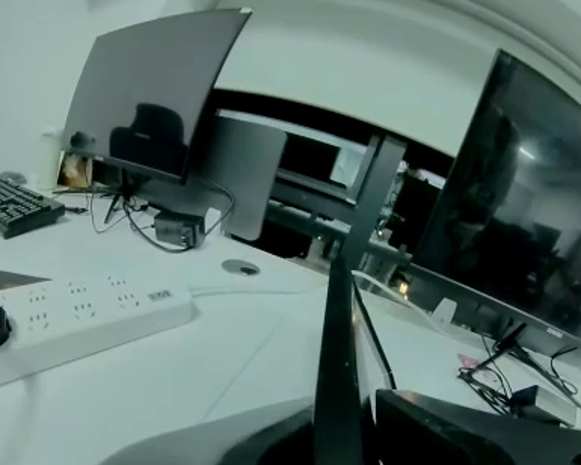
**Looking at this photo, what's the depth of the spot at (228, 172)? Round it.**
50 centimetres

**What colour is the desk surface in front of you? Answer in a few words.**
White

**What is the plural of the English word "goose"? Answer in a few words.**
Geese

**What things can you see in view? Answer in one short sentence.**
I can see monitors, a keyboard, a power strip, a black power adapter and some cables on a desk.

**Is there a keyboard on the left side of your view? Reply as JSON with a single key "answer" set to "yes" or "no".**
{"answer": "yes"}

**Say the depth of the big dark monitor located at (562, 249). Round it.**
18 centimetres

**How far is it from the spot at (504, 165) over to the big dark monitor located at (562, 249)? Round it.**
16 centimetres

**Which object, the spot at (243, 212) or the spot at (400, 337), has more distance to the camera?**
the spot at (243, 212)

